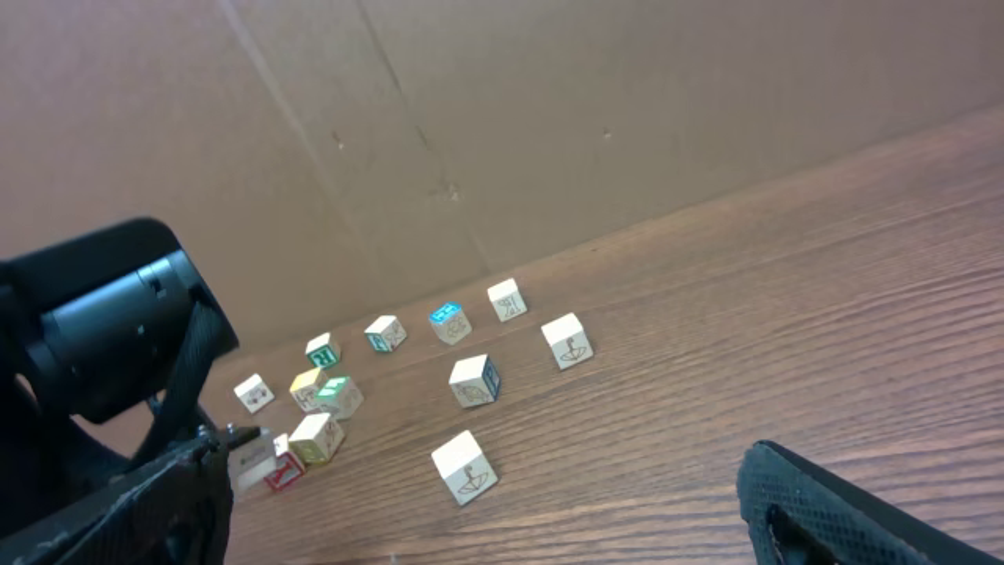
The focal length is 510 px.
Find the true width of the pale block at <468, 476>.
About 1.1in

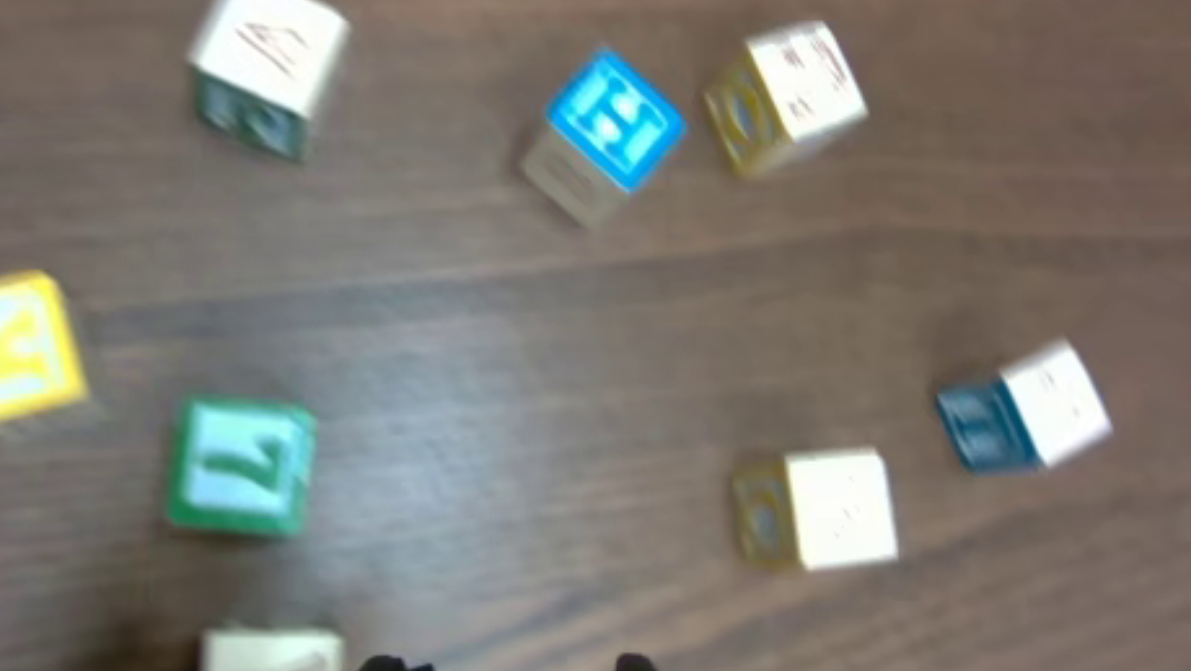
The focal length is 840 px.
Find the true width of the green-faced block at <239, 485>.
About 1.2in

